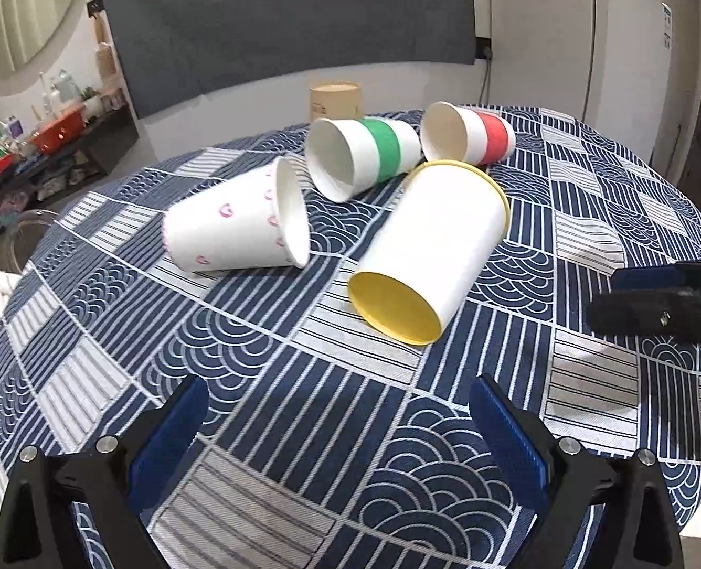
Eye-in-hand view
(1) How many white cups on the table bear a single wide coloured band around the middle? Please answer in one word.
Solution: Two
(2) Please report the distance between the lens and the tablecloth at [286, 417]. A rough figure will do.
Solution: 15 cm
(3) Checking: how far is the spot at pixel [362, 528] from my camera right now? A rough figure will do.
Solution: 11 cm
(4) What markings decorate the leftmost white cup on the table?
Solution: Small pink hearts
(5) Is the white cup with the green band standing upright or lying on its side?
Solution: Lying on its side
